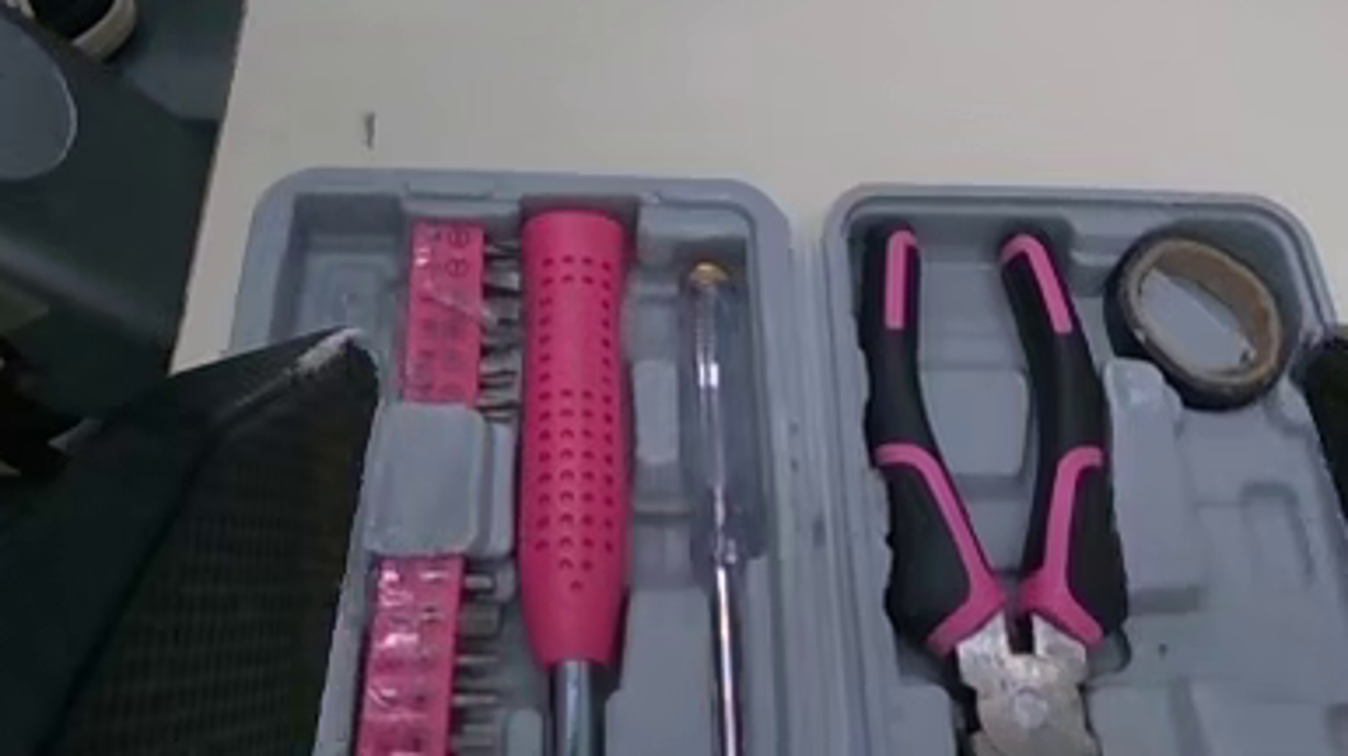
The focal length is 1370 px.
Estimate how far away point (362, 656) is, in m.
0.261
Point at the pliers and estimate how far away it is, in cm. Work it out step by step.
Location: (1013, 642)
Edges: (888, 605), (1125, 579)
Size in pixels = sqrt((1125 - 888)^2 + (605 - 579)^2) = 238 px
Real size ≈ 4.9 cm
Depth = focal length * real size / size in pixels = 1370 * 4.9 / 238 = 28.2 cm
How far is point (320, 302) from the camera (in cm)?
30.8
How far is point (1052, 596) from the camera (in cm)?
27.4
